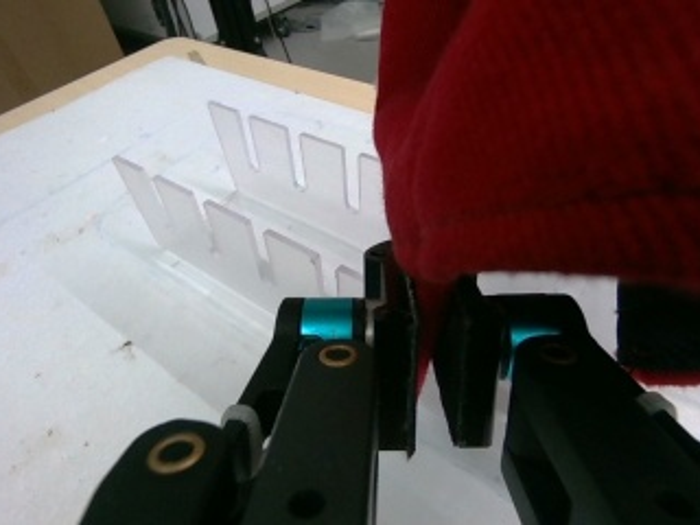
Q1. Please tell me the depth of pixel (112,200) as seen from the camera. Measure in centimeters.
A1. 34.1 centimeters

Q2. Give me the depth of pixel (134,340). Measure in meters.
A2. 0.250 meters

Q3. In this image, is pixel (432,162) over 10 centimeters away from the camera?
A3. no

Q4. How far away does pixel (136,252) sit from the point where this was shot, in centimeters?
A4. 29.8 centimeters

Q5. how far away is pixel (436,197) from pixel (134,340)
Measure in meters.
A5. 0.224 meters

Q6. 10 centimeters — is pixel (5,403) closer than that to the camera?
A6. no

